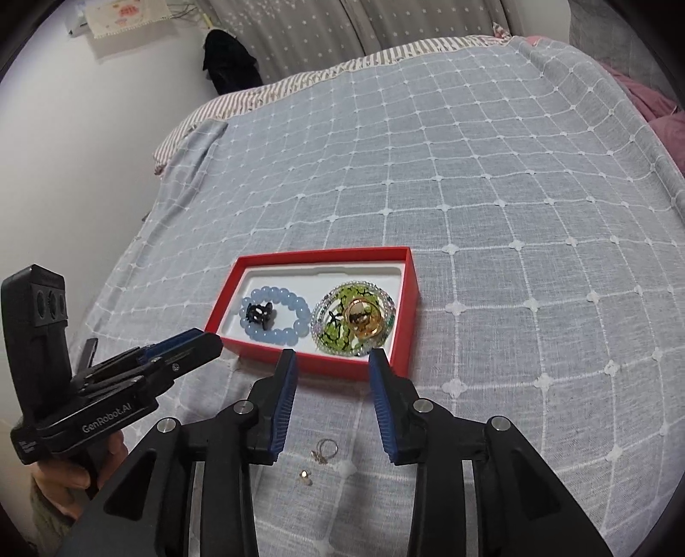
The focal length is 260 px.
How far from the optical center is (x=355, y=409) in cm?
19.1

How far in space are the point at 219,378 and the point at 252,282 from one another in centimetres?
11.2

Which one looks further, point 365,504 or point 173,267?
point 173,267

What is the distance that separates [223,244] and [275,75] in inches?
96.03

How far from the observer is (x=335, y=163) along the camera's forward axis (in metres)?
0.458

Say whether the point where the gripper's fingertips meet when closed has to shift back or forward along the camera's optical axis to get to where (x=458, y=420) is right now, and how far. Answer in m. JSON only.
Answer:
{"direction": "back", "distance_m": 0.062}

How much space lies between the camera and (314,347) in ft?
0.656

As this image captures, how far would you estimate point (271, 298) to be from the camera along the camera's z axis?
0.237m

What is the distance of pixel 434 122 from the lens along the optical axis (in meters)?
0.436

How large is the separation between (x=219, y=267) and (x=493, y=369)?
0.386 meters

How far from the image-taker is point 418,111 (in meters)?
0.471

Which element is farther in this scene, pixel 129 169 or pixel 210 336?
pixel 129 169

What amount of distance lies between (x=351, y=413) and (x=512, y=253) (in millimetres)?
211

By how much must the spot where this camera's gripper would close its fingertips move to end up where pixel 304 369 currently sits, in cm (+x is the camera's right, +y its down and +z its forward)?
(-2.7, 3.2, 8.6)

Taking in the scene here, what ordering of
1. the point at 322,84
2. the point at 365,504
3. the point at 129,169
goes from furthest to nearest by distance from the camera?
the point at 129,169, the point at 322,84, the point at 365,504

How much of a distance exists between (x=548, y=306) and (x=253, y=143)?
84.8cm

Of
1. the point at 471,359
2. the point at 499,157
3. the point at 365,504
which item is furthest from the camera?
the point at 499,157

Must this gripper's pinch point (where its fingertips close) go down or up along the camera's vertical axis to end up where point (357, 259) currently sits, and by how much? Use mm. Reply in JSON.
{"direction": "up", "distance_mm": 61}

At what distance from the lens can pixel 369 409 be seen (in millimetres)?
187

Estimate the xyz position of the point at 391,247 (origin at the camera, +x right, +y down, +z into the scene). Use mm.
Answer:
(43, -32, 197)

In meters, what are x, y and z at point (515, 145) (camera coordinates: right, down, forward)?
(0.303, -0.241, 0.316)

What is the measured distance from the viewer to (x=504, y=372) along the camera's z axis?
0.159m

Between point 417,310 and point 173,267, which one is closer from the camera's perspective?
point 417,310

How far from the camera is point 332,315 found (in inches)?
8.08

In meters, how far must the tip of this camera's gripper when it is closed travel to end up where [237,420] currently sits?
0.069

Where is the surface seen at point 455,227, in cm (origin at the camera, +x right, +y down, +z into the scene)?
(13.3, -6.8, 26.3)

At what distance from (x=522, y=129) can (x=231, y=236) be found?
0.586 m
